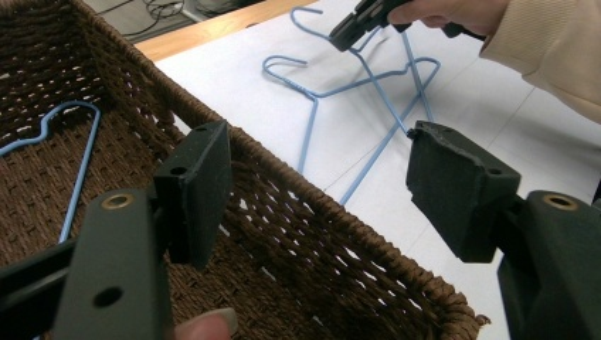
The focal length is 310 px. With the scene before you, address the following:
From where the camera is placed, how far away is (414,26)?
545 millimetres

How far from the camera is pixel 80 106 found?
32.6 centimetres

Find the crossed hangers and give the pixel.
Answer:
[383, 92]

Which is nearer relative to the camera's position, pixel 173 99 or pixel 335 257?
pixel 335 257

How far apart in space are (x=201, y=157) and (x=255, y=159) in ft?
0.284

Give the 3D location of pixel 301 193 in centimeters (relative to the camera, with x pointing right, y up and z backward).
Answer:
(0.0, -1.2, -15.6)

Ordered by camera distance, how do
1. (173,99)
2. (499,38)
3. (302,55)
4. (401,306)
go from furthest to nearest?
(302,55)
(499,38)
(173,99)
(401,306)

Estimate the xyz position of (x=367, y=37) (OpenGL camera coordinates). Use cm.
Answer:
(11.0, 21.8, -50.4)

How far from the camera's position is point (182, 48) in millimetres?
478

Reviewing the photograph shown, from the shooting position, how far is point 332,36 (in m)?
0.372

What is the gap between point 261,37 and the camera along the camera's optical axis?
0.478m

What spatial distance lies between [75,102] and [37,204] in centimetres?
11.7

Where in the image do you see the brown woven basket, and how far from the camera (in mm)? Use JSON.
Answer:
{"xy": [340, 234], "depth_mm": 146}

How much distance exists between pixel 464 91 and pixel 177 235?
0.450 metres

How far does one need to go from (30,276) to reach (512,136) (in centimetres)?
44.5

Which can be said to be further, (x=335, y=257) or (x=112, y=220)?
(x=335, y=257)

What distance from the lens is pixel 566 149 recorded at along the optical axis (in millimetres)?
364

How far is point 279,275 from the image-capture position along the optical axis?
233 mm

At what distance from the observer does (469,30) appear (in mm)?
344
